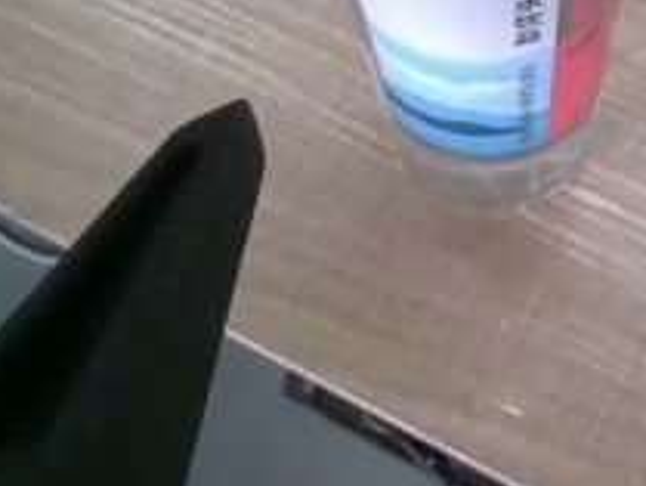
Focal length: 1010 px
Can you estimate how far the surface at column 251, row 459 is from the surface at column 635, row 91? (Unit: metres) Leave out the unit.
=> 0.80
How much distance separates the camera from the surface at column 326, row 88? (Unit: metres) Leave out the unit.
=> 0.30
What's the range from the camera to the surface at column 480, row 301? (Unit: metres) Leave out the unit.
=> 0.27
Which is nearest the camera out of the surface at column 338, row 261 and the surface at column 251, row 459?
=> surface at column 338, row 261
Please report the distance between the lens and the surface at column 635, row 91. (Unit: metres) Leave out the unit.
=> 0.28
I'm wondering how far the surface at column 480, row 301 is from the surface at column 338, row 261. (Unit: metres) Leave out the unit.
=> 0.04
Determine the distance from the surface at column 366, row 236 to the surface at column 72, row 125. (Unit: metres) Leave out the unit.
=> 0.09
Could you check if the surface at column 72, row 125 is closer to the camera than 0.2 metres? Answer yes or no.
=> no
